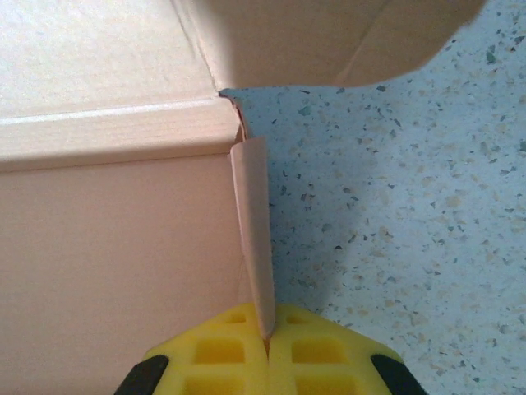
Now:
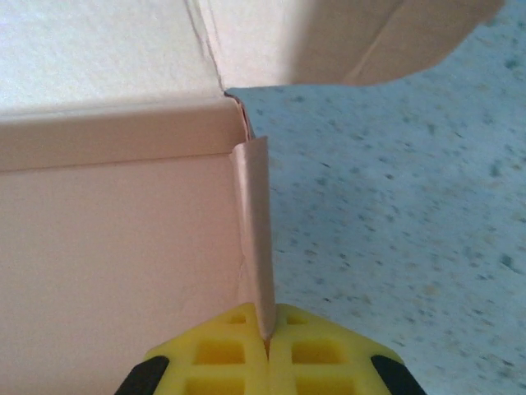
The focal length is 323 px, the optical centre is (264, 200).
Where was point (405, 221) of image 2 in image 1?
[410, 133]
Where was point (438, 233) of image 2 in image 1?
[448, 136]
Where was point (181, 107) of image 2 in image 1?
moved
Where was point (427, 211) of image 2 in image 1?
[431, 115]
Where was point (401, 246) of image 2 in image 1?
[411, 161]
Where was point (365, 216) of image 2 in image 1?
[363, 137]
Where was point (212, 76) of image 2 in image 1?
moved
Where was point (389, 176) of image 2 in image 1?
[381, 88]
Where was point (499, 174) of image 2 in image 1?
[496, 60]
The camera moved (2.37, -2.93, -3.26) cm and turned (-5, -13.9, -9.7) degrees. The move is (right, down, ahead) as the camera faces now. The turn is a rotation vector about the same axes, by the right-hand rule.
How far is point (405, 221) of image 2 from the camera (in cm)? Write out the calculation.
Match in image 1: (410, 133)
Lens distortion: small
With the camera's turn undone = (410, 133) rotated by (5, 13.9, 9.7) degrees = (537, 127)
Disparity in x = 537 − 405 = 132 px
Pixels from centre = 537 − 264 = 273 px
Depth = (focal length × move right − pixels from centre × move ahead) / disparity = (323 × 2.37 − 273 × (-3.26)) / 132 = (765.51 − (-889.98)) / 132 = 1655.49 / 132 = 12.5 cm
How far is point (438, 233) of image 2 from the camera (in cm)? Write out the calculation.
Match in image 1: (448, 136)
Lens distortion: small
With the camera's turn undone = (448, 136) rotated by (5, 13.9, 9.7) degrees = (590, 137)
Disparity in x = 590 − 438 = 152 px
Pixels from centre = 590 − 264 = 326 px
Depth = (focal length × move right − pixels from centre × move ahead) / disparity = (323 × 2.37 − 326 × (-3.26)) / 152 = (765.51 − (-1062.76)) / 152 = 1828.27 / 152 = 12.0 cm
